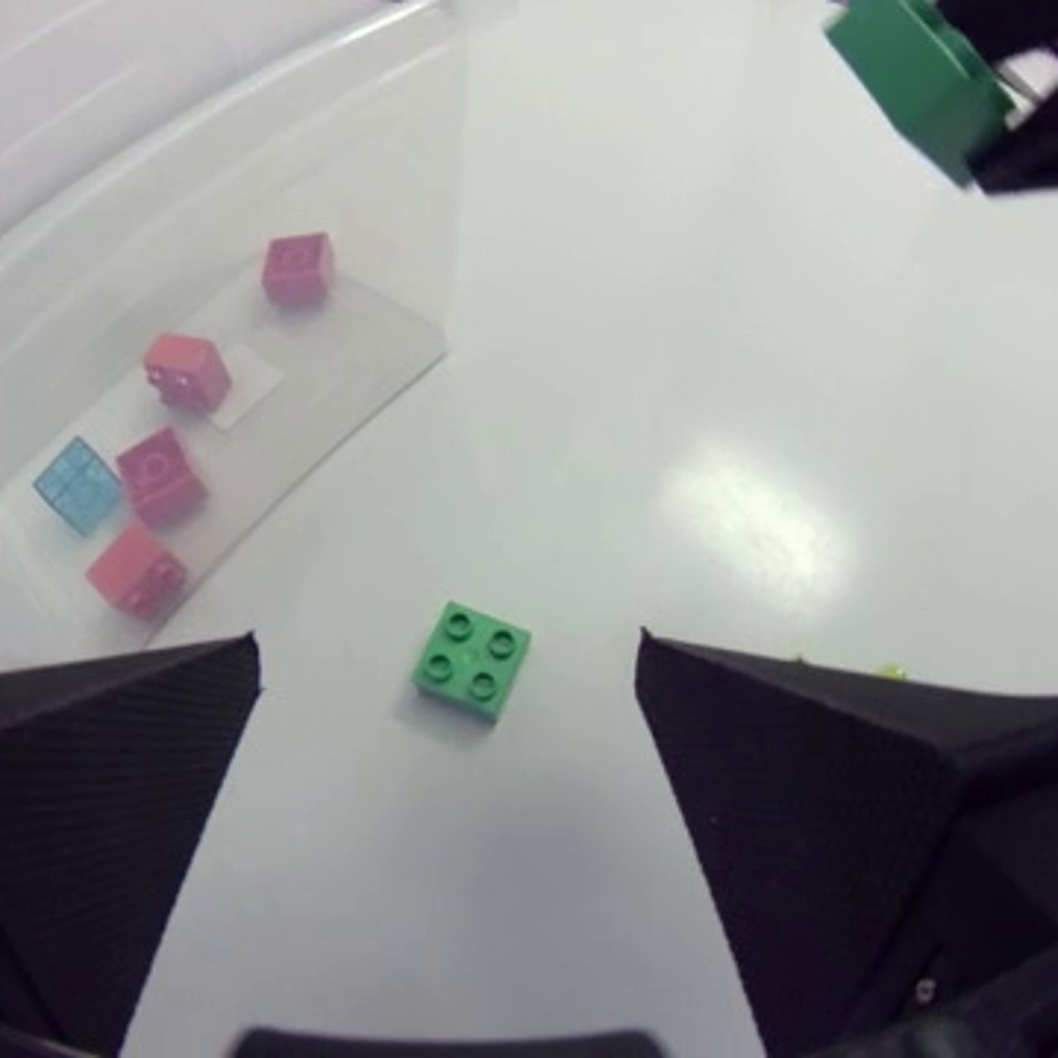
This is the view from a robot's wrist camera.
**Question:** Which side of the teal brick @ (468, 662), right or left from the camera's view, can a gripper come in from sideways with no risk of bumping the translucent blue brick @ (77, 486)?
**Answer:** right

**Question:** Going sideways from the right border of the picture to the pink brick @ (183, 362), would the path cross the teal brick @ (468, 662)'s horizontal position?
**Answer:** yes

